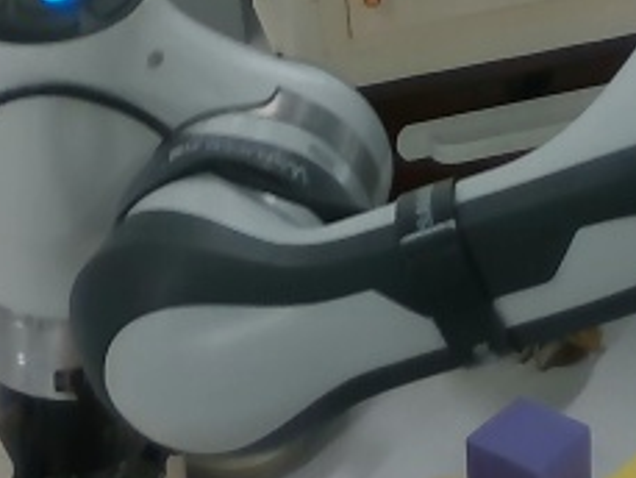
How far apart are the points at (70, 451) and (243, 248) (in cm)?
21.7
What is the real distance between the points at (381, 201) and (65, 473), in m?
0.207
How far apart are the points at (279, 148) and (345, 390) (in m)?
0.099
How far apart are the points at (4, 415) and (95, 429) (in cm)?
4.4
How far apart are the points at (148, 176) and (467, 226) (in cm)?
14.7
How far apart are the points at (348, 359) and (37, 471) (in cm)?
24.2
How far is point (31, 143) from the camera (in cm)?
64.8
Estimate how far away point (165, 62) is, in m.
0.648
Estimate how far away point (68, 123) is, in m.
0.645
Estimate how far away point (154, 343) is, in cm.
58.2
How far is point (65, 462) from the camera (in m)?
0.762
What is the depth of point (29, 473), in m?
0.772
